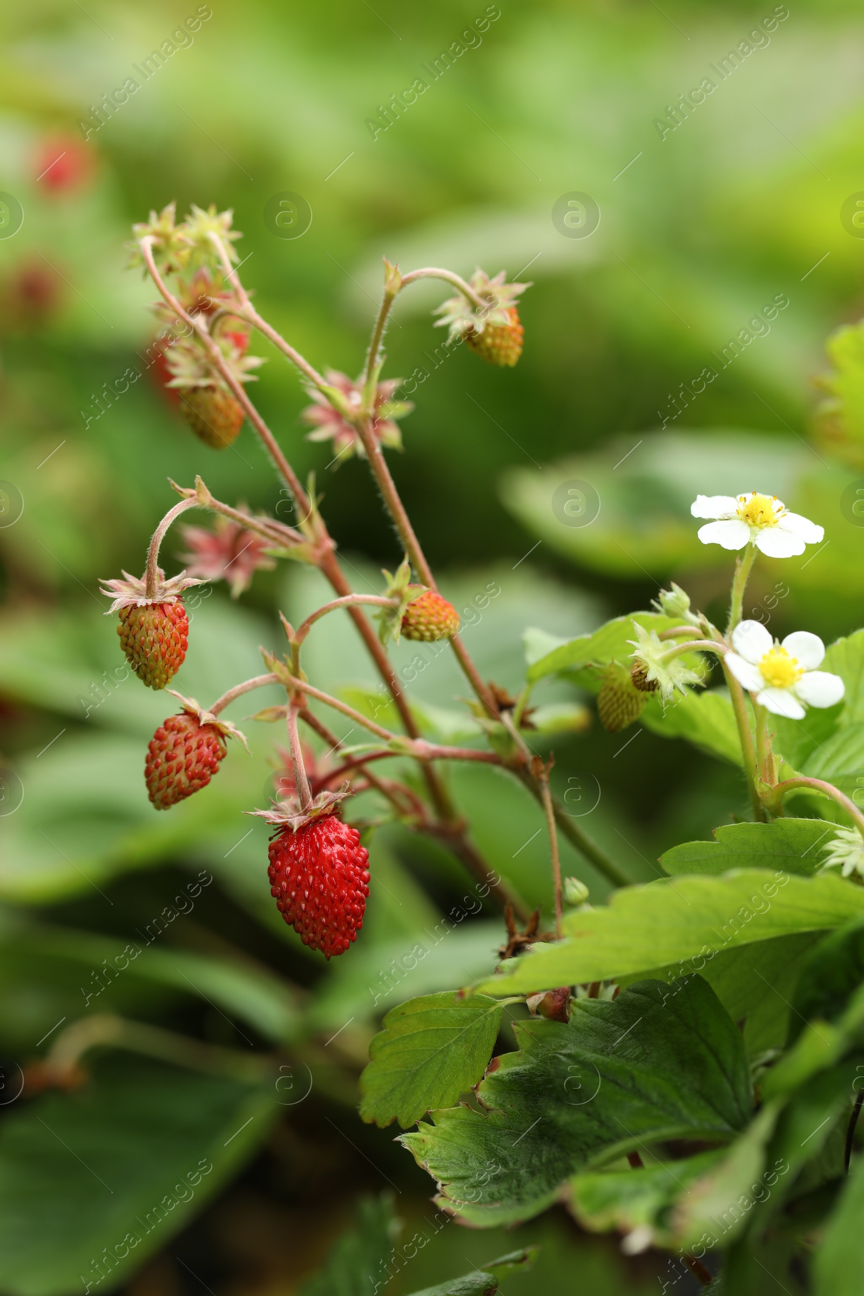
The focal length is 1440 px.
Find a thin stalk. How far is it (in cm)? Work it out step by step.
Pixel: (552, 848)
Edges: (544, 766), (561, 935)
Size in the image = √((561 − 544)² + (935 − 766)²) = 170 px
Actual size ≈ 1.9 cm
Depth = focal length × actual size ÷ size in the image = 1440 × 1.9 ÷ 170 = 16.1 cm
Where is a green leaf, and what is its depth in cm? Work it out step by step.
Pixel: (589, 1099)
Edges: (434, 1174), (735, 1027)
Size in the image = √((735 − 434)² + (1174 − 1027)²) = 335 px
Actual size ≈ 3.4 cm
Depth = focal length × actual size ÷ size in the image = 1440 × 3.4 ÷ 335 = 14.6 cm
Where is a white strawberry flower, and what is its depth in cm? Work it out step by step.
Pixel: (754, 524)
Edges: (690, 511), (820, 538)
Size in the image = √((820 − 690)² + (538 − 511)²) = 133 px
Actual size ≈ 1.4 cm
Depth = focal length × actual size ÷ size in the image = 1440 × 1.4 ÷ 133 = 15.2 cm
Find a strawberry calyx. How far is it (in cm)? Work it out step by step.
Pixel: (299, 817)
Edges: (244, 813), (350, 795)
Size in the image = √((350 − 244)² + (813 − 795)²) = 108 px
Actual size ≈ 1.2 cm
Depth = focal length × actual size ÷ size in the image = 1440 × 1.2 ÷ 108 = 16.0 cm
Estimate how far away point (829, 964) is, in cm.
13.4
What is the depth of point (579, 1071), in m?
0.145
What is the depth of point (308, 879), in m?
0.152
